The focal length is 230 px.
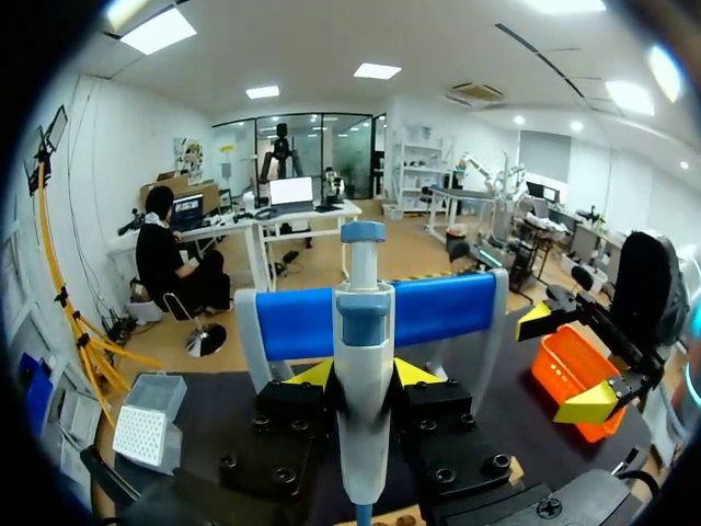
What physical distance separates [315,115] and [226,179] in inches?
101.45

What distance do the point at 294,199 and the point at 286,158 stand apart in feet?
3.91

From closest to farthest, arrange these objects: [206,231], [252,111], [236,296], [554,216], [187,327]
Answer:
[236,296]
[206,231]
[187,327]
[554,216]
[252,111]

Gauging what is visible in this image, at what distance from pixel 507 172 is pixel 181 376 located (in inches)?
132.57

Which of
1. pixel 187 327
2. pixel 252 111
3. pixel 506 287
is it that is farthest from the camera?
pixel 252 111

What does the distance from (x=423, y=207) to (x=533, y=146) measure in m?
3.55

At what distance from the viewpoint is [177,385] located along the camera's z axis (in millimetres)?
313

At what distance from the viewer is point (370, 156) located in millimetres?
5292

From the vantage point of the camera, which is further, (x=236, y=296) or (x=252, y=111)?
(x=252, y=111)

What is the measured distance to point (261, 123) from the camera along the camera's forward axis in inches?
167.70

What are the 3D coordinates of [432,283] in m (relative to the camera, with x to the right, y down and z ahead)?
(0.072, 0.009, 0.230)

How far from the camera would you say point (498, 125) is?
13.550 ft

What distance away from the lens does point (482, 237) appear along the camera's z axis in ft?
9.32

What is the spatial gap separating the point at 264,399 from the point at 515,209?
10.634ft

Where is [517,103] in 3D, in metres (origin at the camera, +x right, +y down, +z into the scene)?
(2.714, -2.983, 2.517)

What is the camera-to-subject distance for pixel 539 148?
3.75 meters

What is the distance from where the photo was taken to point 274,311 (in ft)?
0.67

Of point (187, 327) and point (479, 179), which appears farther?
point (479, 179)

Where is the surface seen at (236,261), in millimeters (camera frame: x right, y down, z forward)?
(-1577, -165, 2615)

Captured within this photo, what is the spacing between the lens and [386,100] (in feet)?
12.98

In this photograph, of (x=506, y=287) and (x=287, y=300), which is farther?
(x=506, y=287)

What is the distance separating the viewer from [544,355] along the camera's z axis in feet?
1.16

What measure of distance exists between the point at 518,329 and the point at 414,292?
0.11 meters
